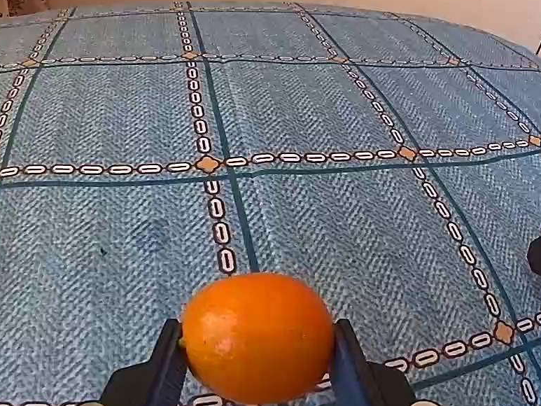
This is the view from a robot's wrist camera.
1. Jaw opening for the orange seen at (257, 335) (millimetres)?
about 39 millimetres
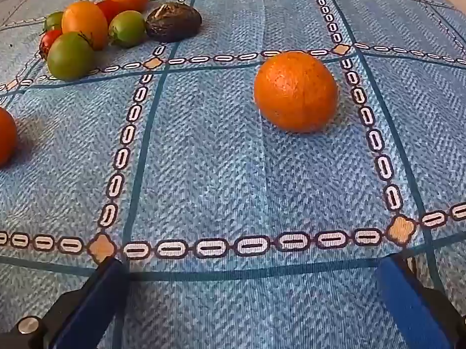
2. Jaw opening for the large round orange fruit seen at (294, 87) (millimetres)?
about 37 millimetres
